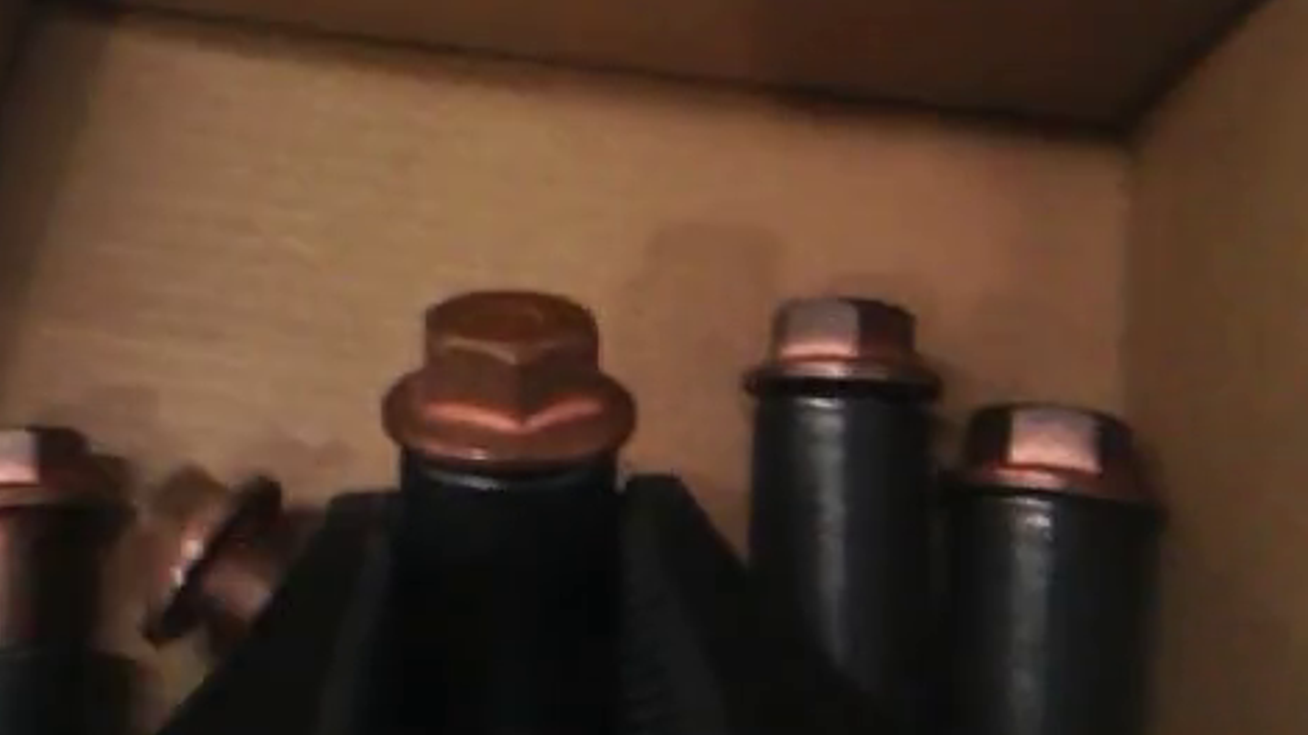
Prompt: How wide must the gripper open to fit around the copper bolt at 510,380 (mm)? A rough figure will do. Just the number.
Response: 17

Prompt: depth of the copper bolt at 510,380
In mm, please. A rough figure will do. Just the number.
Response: 96

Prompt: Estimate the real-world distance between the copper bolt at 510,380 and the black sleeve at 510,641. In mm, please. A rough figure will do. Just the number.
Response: 20

